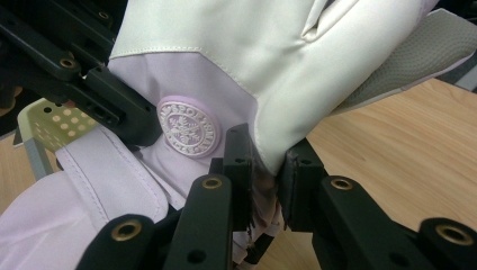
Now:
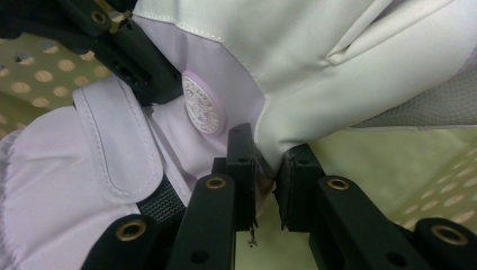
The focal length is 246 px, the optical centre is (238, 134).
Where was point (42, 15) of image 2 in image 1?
moved
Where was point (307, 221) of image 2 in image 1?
on the gripper
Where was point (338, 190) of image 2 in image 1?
on the gripper
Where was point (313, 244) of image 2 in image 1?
on the gripper
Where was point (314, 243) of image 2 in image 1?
on the gripper
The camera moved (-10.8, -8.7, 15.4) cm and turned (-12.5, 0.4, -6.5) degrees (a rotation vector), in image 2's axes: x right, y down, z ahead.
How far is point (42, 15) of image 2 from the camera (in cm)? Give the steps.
Same point in image 1: it moved, so can't triangulate
Estimated depth ≈ 8.2 cm
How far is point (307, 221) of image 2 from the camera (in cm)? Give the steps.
Same point in image 1: it moves with the camera, so can't triangulate
Estimated depth ≈ 8.1 cm
